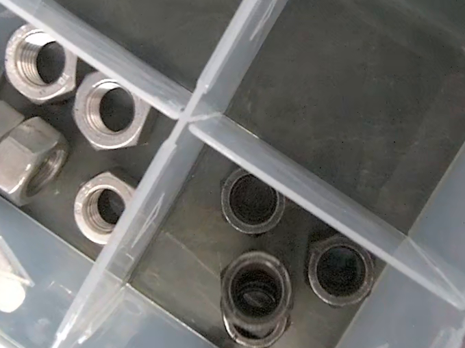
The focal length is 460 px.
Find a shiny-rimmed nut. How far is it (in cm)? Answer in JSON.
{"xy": [31, 46], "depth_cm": 15.3}
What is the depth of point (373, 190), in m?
0.153
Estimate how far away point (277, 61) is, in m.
0.153
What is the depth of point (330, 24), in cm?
15.1
